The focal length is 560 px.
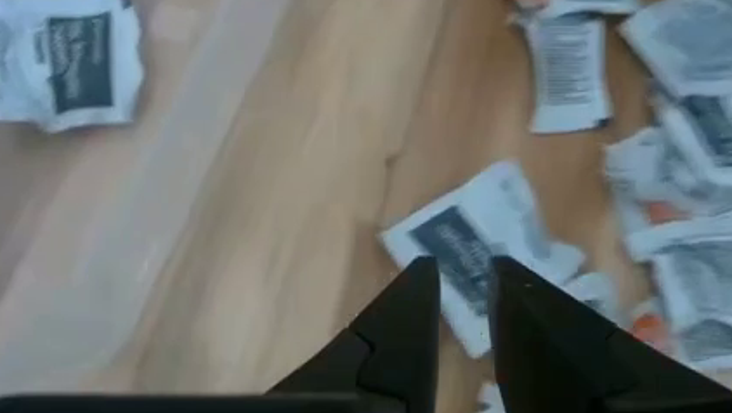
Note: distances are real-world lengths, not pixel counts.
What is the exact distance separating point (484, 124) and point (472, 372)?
0.086 metres

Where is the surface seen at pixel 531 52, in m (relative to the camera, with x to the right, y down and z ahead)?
(0.064, -0.059, 0.209)

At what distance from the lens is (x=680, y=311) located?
17.8 cm

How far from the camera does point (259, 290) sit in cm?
18.0

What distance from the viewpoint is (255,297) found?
0.590 feet

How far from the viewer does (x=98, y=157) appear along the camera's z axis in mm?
187

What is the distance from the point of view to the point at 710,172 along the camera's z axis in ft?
0.592

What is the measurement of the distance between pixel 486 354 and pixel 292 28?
0.434ft

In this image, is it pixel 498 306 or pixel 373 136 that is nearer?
pixel 498 306

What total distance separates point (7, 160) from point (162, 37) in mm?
63

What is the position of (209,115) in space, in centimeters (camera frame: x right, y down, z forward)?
(-5.3, -3.1, 19.4)

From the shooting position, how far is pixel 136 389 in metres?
0.170

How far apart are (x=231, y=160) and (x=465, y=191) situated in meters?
0.079

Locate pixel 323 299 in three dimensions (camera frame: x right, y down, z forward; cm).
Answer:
(-1.3, 2.9, 18.1)

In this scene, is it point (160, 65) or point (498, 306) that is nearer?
point (498, 306)

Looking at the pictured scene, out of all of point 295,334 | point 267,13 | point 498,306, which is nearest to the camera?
point 498,306

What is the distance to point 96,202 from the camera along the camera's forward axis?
0.184m

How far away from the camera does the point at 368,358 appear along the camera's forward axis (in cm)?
6.7

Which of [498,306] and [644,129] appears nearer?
[498,306]

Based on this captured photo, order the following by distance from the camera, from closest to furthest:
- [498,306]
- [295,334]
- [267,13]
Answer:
1. [498,306]
2. [295,334]
3. [267,13]

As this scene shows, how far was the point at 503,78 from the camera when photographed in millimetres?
206

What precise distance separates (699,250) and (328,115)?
0.448 ft

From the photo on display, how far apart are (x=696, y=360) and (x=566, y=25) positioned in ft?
0.415
